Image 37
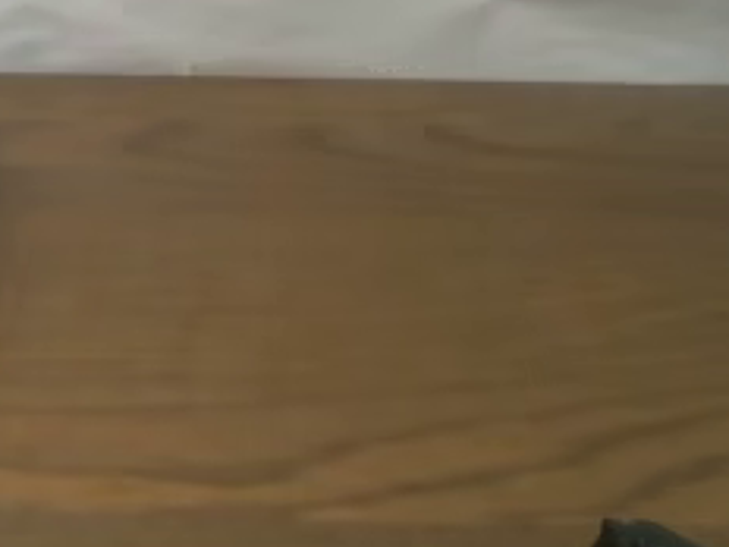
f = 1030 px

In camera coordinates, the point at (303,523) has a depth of 13.0in.
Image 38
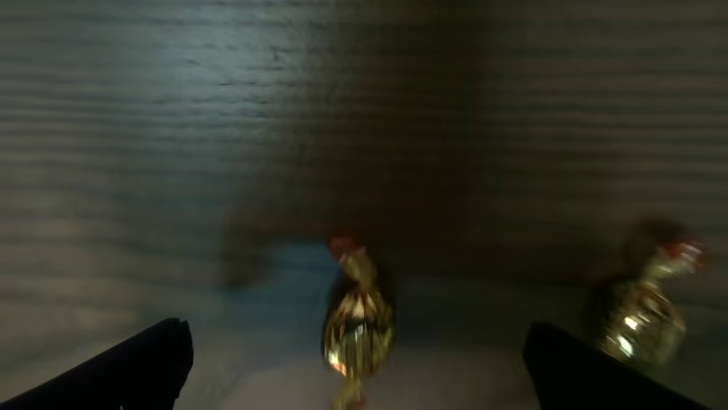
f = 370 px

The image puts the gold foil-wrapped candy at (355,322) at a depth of 4.2in.
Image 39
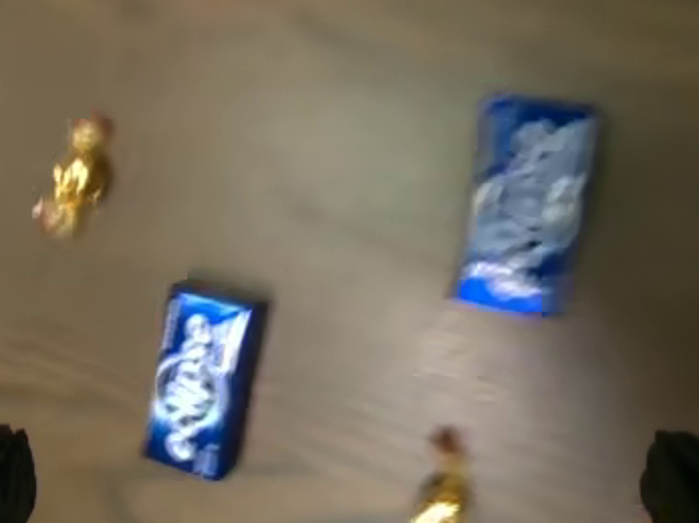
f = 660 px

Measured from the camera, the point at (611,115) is 9.6in away.
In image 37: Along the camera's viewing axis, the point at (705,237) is 20.5in out.
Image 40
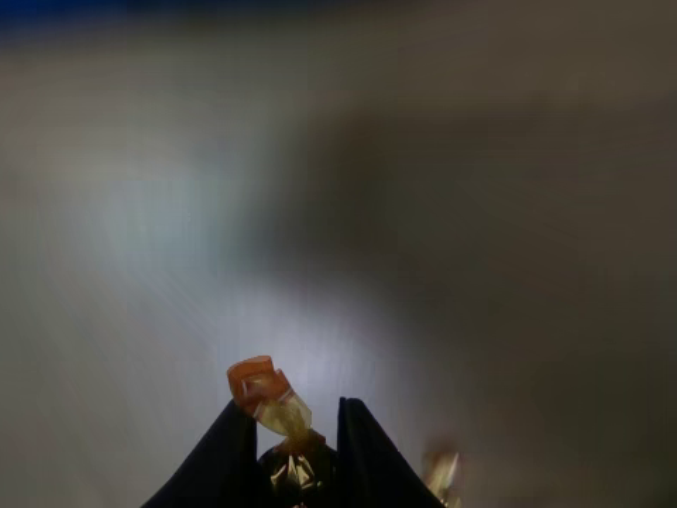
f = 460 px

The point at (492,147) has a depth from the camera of 8.2in.
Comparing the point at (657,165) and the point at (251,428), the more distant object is the point at (657,165).
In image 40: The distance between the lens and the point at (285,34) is 7.7in.
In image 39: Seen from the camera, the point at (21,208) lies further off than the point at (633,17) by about 2.8in.
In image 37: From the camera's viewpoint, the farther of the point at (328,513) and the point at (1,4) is the point at (1,4).
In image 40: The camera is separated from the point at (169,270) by 8.0in.
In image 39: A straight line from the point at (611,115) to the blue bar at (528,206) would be 2.0in long.
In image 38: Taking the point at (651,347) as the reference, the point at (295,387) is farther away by 0.8in.
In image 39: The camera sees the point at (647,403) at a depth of 9.9in.
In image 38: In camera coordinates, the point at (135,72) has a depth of 3.6in.
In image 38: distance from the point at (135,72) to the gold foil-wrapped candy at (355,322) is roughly 3.4in
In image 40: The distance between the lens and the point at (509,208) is 8.3in.
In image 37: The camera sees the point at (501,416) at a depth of 15.4in.
